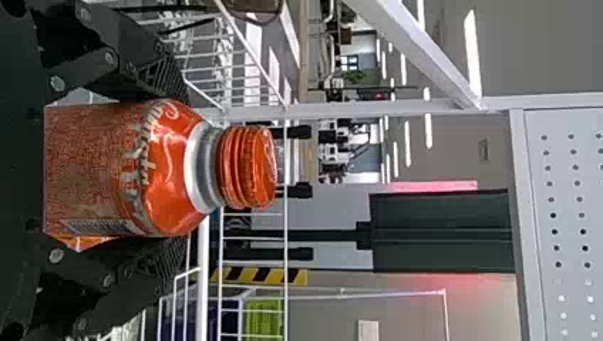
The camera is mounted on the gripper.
### Of the two, pixel (377, 235) and pixel (586, 166), which is closest to the camera?
pixel (586, 166)

### Is there an orange bottle in view? Yes or no?
Yes

### If I drew a straight line from pixel (259, 165) to pixel (542, 300), how long would it be (centimetres)?
33.2

